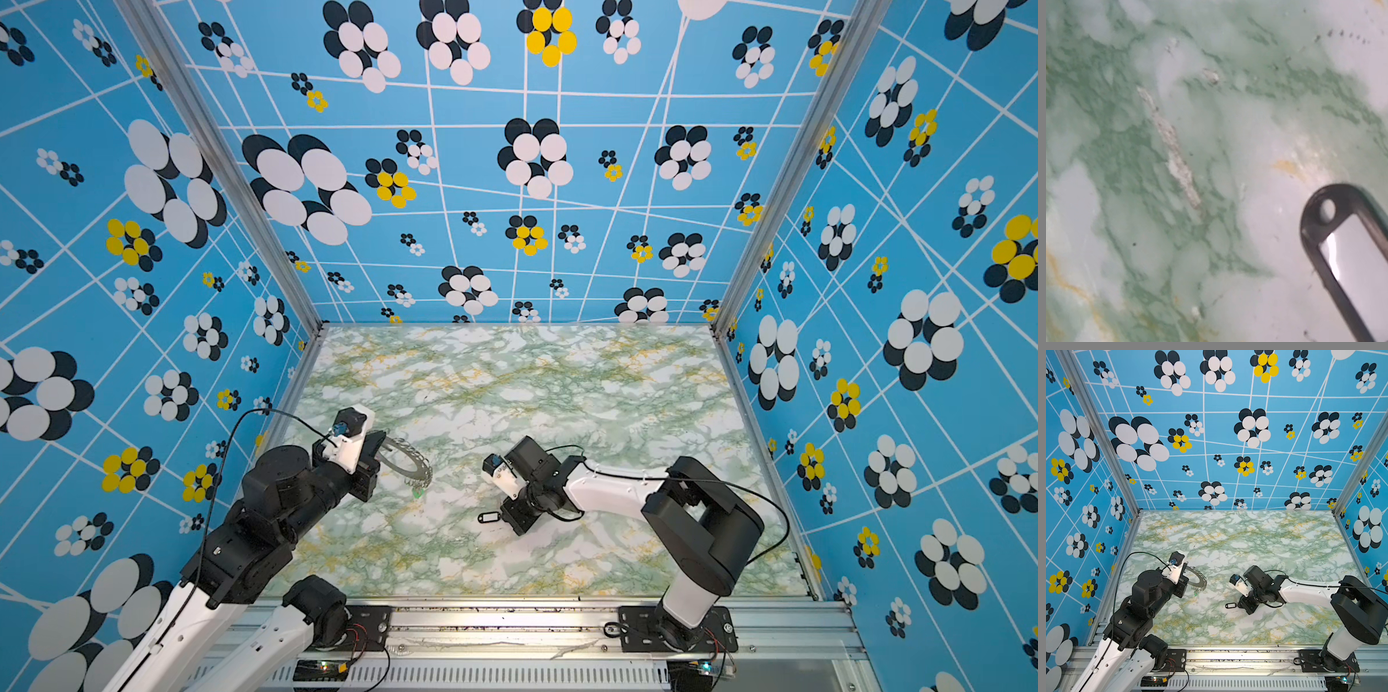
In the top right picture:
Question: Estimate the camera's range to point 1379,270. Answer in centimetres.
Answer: Maybe 9.9 centimetres.

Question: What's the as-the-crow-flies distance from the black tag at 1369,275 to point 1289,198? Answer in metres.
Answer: Looks like 0.033 metres.

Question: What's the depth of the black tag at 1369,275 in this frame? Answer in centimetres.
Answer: Depth: 10.1 centimetres.

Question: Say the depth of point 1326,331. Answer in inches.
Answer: That's 4.5 inches.

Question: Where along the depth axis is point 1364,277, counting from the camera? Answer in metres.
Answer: Depth: 0.102 metres.

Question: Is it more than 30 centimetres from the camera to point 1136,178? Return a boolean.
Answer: false

